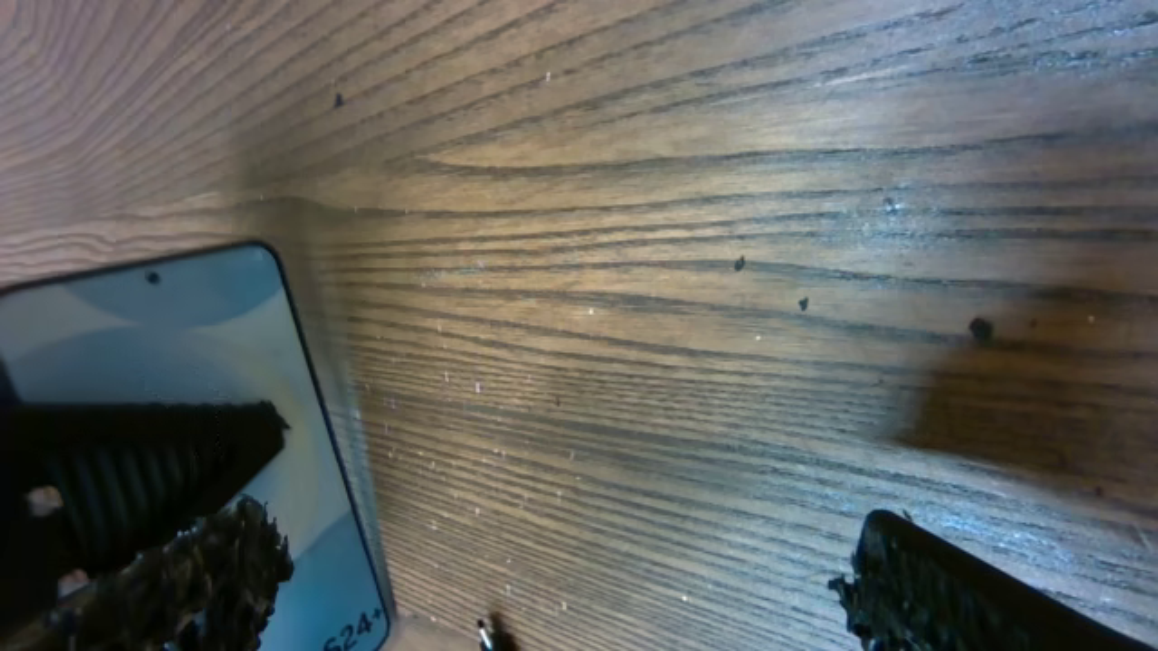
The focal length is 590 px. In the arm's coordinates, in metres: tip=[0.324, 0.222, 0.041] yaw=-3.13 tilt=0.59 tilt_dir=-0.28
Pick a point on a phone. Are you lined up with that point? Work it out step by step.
Phone: at (170, 331)
Where the gripper would land: (693, 425)
Offset right in the image: about -0.130 m
Offset up in the image: about 0.014 m
Image right, in the arm's axes = (cos(yaw), sin(yaw)) = (cos(-3.13), sin(-3.13)) = (-1.000, -0.012)
Image up, in the arm's axes = (-sin(yaw), cos(yaw)) = (0.012, -1.000)
Move = offset right * image right + offset up * image up = -0.130 * (-1.000, -0.012) + 0.014 * (0.012, -1.000) = (0.130, -0.012) m
Goal = tip + move = (0.324, 0.222) + (0.130, -0.012) = (0.454, 0.210) m
Distance to move = sqrt(0.130^2 + (-0.012)^2) = 0.131 m
Lined up (within 0.02 m)? 0.131 >= 0.02, so no
